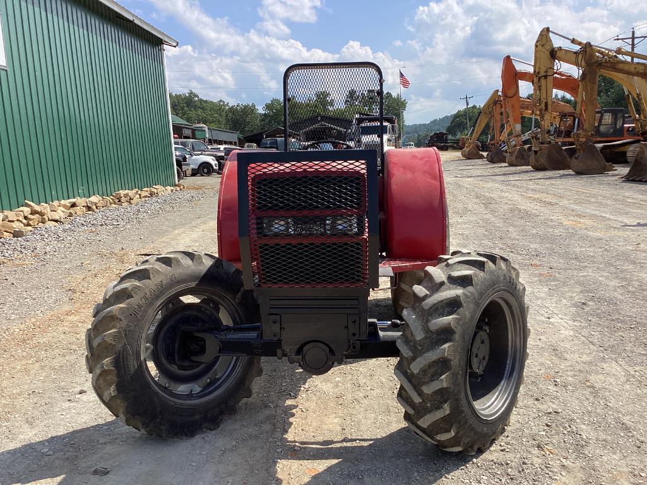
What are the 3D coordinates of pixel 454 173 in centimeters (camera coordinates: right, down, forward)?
(651, -346, 2570)

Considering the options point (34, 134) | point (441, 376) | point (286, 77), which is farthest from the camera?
point (34, 134)

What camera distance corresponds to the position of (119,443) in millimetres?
3230

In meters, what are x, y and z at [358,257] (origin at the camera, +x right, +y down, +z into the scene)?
(0.20, 0.09, 2.94)

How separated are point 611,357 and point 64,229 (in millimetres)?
10156

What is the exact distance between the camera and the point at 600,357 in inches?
165

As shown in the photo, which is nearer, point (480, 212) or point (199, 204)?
point (480, 212)

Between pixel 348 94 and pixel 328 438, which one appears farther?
pixel 348 94

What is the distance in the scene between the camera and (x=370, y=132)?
4766 mm

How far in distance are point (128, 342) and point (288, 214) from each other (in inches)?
47.4

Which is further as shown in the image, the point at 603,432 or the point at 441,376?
the point at 603,432

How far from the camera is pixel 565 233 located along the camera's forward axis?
9242mm

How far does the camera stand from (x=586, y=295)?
5.70 meters

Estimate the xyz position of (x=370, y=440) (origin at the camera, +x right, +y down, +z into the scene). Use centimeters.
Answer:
(29, 122, 318)

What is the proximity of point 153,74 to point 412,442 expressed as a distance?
1833 cm

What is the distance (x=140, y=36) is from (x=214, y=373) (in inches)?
672

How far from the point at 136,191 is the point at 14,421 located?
1367 centimetres

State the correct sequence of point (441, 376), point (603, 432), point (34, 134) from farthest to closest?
point (34, 134) → point (603, 432) → point (441, 376)

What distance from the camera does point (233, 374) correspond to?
11.3 feet

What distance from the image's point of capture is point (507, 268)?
308 centimetres

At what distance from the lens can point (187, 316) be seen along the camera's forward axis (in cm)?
337

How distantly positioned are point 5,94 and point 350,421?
10.8 meters

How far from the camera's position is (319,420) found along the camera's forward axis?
11.3ft
